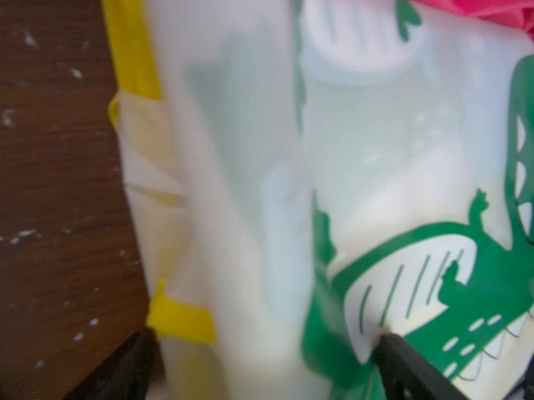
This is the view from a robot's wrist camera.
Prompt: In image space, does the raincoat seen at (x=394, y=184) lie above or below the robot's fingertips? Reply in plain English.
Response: In the image, the raincoat seen at (x=394, y=184) is above the robot's fingertips.

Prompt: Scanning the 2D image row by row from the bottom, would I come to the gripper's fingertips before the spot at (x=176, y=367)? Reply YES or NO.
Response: NO.

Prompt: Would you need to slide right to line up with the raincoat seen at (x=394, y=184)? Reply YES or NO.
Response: YES

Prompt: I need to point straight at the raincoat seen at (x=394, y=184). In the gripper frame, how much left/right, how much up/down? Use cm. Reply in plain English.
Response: The in-plane displacement from the gripper axis to the raincoat seen at (x=394, y=184) amounts to 4.1cm right and 5.3cm up.

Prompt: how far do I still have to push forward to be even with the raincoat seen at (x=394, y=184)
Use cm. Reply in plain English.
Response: The axial distance from the jaws to the raincoat seen at (x=394, y=184) is 1.2cm.

